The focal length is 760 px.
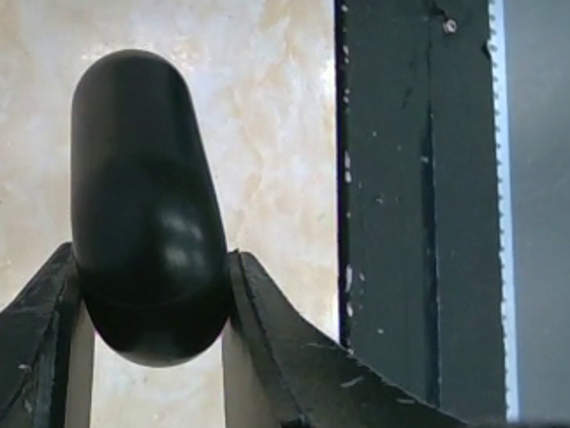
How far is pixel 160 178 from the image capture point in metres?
0.117

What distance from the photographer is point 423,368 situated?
1.576 feet

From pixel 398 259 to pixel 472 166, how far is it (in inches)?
3.23

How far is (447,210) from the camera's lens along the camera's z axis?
1.613 feet

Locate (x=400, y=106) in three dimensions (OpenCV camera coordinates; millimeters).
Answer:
(68, -66, 480)

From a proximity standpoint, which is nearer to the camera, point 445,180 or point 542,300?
point 445,180

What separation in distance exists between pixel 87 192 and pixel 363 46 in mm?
373

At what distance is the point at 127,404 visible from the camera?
37.9 cm

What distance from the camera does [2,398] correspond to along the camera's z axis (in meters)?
0.074

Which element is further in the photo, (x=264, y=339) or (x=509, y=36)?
(x=509, y=36)

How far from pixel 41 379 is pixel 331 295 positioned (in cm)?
37.0

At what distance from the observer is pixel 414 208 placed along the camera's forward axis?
1.582ft

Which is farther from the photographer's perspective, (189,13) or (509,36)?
(509,36)

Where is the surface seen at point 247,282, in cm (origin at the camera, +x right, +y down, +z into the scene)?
(-0.6, 1.1, 12.2)

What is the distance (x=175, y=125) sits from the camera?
129mm

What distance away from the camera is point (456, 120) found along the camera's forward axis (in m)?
0.500

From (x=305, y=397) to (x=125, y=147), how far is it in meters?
0.057

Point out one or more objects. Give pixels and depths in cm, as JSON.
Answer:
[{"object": "black charging case", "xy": [146, 189], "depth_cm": 11.5}]
